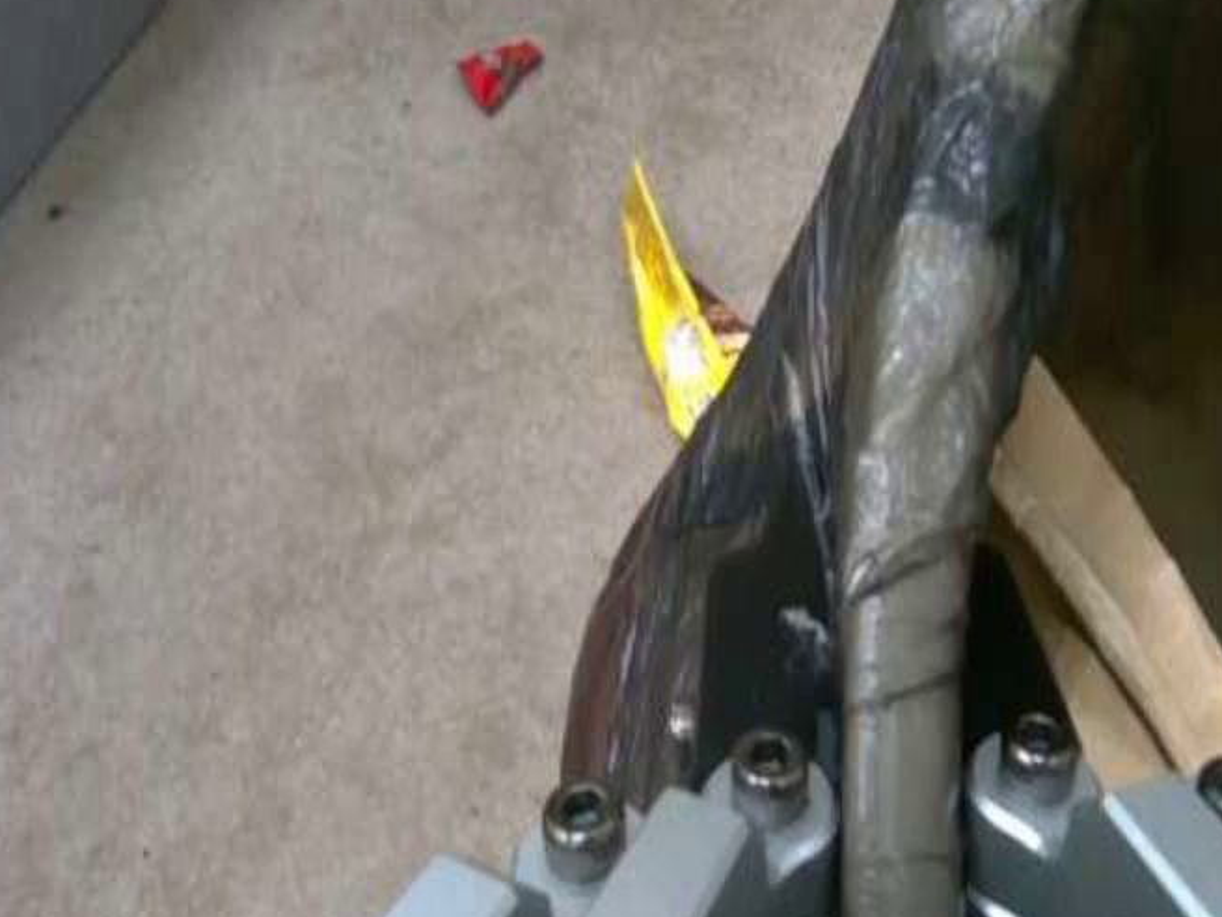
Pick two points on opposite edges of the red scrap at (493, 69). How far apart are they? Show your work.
Actual size ≈ 5.8 cm
Endpoints: (472, 92), (522, 41)
Size in pixels = sqrt((522 - 472)^2 + (92 - 41)^2) = 71 px
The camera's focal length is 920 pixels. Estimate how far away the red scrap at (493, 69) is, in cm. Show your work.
Distance from the camera = focal length * actual size / size in pixels = 920 * 5.8 / 71 = 75.2 cm
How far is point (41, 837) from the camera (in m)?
0.405
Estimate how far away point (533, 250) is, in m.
0.608
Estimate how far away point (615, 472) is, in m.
0.517
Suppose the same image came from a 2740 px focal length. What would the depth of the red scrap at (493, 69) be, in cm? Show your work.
Distance from the camera = focal length * actual size / size in pixels = 2740 * 5.8 / 71 = 223.8 cm
